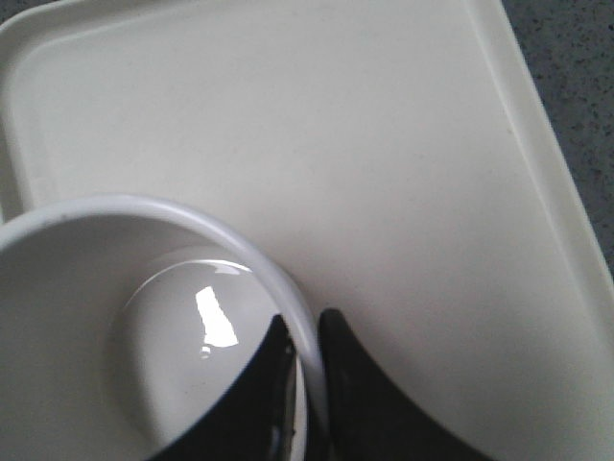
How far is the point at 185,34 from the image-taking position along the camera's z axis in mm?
201

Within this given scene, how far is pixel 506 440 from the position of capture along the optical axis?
0.600 feet

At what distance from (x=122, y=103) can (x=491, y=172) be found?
6.11 inches

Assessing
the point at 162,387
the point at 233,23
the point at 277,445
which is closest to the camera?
the point at 277,445

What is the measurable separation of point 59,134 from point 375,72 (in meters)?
0.132

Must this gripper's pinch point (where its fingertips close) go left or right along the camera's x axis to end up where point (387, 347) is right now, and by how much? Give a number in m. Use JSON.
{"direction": "right", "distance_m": 0.030}

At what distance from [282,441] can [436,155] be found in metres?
0.149

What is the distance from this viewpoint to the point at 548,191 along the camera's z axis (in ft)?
0.636

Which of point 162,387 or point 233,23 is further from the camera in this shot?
point 233,23

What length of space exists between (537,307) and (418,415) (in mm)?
141

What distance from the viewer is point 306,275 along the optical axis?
0.620ft

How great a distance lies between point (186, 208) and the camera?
115mm

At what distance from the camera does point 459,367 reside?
0.186 m

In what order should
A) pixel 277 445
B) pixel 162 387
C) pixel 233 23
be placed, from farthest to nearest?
pixel 233 23
pixel 162 387
pixel 277 445

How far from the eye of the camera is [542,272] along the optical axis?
0.192 meters

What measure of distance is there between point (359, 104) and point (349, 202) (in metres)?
0.042

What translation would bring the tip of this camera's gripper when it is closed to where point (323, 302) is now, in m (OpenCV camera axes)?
(0.005, 0.001, 0.071)

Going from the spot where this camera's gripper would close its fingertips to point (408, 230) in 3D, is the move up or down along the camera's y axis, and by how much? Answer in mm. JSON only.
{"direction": "up", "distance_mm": 27}

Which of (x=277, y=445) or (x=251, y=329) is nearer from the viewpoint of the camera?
(x=277, y=445)

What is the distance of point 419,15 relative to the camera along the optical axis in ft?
0.675

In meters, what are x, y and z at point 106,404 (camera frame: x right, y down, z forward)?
(-0.070, 0.066, 0.169)

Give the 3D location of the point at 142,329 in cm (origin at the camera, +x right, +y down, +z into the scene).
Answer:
(-6.2, 4.3, 18.3)

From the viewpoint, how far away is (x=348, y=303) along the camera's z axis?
0.188m

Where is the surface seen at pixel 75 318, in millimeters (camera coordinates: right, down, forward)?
(-75, 32, 156)

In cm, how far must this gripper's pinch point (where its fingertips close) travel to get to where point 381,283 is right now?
7.8

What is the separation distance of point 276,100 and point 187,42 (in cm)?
4.5
